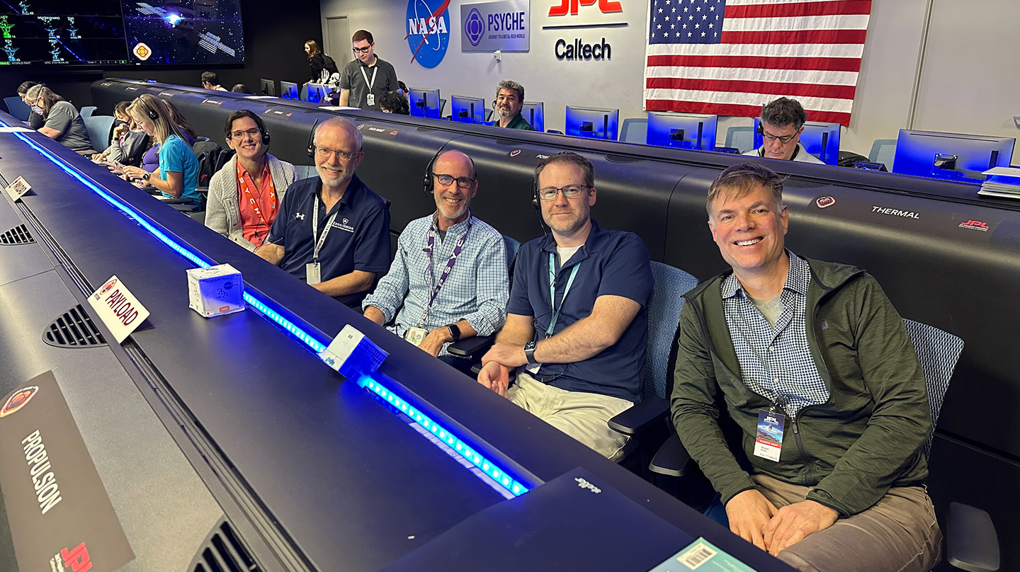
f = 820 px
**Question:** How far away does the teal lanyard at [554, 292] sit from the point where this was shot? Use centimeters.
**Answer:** 264.8 cm.

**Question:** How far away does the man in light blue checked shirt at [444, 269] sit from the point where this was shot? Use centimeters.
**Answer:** 295.5 cm.

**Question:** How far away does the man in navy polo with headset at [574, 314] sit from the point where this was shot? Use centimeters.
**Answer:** 261.0 cm.

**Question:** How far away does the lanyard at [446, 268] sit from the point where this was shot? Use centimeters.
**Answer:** 294.3 cm.

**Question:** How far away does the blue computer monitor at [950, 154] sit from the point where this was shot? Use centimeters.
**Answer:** 357.1 cm.

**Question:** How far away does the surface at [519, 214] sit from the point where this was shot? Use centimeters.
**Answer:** 354.2 cm.

